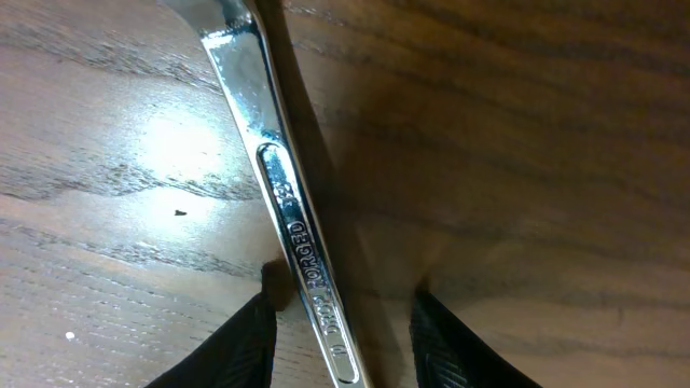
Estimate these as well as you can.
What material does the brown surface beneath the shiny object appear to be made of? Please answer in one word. Wood
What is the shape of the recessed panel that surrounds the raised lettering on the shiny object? Long and narrow with rounded ends
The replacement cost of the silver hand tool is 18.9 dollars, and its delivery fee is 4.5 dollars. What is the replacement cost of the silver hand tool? The replacement cost of the silver hand tool is 18.9 dollars.
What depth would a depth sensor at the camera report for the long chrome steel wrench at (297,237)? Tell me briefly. It's 8.3 cm away.
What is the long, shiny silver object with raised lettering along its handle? The long, shiny silver object is a wrench.
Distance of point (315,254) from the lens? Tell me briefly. It's roughly 8.5 cm from the lens.
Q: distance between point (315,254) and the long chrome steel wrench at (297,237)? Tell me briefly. 0.6 cm or so.
